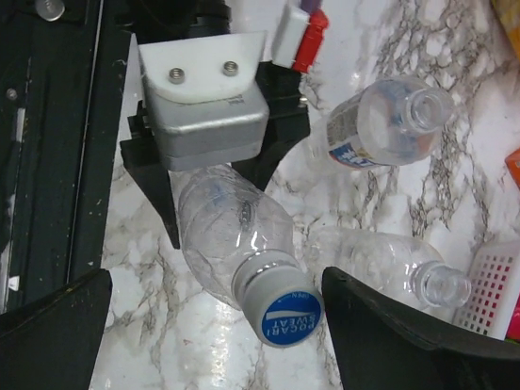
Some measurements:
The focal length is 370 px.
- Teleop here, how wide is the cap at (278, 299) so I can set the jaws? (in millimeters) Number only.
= 28
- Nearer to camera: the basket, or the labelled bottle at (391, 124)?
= labelled bottle
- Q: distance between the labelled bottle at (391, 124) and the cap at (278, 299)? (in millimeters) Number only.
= 201
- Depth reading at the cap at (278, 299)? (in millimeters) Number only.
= 136
